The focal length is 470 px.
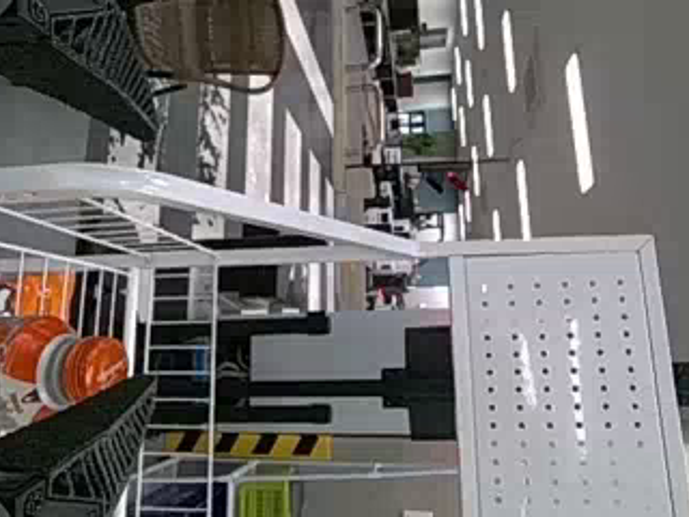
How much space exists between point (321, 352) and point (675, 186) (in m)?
2.290

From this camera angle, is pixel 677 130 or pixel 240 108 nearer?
pixel 677 130

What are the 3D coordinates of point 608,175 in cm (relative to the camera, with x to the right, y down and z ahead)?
(204.7, -64.4, 360.7)

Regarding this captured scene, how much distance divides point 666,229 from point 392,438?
2131 millimetres

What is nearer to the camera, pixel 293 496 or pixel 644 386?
pixel 644 386

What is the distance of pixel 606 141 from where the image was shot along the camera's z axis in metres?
3.621

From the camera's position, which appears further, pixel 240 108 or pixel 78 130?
pixel 240 108

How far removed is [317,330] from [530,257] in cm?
125.8

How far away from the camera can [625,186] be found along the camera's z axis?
3.321 meters

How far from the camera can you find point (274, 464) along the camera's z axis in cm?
197.7

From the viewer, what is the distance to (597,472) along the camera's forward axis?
0.409 metres

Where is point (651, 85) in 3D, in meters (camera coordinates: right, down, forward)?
(1.959, -1.108, 2.955)

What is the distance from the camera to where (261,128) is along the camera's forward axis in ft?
12.372

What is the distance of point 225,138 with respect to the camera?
3.059 m

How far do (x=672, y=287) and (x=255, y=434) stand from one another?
2499 millimetres

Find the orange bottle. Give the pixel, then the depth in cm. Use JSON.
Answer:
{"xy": [20, 365], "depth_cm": 24.6}

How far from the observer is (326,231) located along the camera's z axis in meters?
0.371

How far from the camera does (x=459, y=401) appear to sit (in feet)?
1.428
